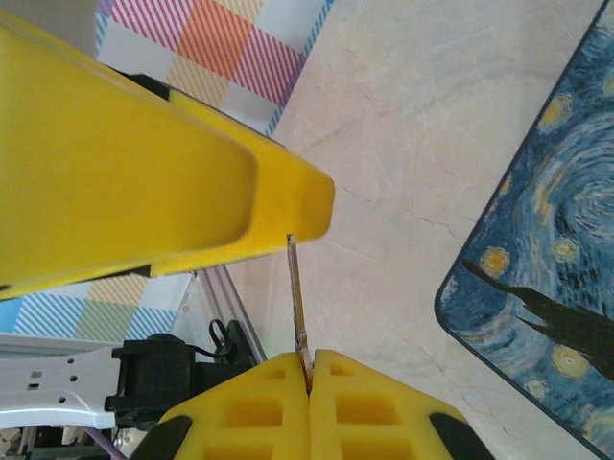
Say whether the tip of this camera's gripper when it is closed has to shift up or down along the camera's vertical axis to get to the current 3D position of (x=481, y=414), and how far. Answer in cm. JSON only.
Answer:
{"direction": "down", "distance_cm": 7.7}

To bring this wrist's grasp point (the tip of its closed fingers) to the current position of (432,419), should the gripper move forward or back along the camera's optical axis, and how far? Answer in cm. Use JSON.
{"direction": "back", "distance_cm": 3.2}

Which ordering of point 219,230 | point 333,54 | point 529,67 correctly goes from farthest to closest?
point 333,54
point 529,67
point 219,230

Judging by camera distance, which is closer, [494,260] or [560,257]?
[560,257]

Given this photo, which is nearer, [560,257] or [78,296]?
[560,257]

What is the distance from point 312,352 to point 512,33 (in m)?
0.320

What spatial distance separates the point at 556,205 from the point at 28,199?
173 mm

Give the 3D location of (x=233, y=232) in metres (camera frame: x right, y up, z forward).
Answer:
(-0.011, 0.000, 0.061)

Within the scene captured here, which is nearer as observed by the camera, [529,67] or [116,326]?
[529,67]

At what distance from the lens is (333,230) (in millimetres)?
396

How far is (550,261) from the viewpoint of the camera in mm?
148

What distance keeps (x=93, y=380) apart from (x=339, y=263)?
25.5 cm

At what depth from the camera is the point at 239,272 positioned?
56.0cm

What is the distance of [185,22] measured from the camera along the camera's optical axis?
525 mm

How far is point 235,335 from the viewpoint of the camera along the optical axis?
0.497m

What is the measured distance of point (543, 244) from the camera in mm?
152

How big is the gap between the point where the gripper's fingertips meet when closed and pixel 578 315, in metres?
0.108

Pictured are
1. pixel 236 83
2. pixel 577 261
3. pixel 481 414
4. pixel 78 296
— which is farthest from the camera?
pixel 78 296

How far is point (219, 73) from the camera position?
57.2 cm

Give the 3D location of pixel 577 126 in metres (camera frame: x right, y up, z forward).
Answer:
(0.112, 0.043, 0.152)

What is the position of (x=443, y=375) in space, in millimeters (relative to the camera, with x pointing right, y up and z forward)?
(96, -98, 255)

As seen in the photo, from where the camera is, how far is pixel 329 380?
7.5cm

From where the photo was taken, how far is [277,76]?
1.996 ft

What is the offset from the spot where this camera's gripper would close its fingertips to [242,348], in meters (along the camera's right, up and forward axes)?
(-0.077, -0.112, 0.382)

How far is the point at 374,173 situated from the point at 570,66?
209mm

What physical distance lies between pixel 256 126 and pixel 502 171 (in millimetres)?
454

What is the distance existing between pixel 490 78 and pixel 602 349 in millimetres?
222
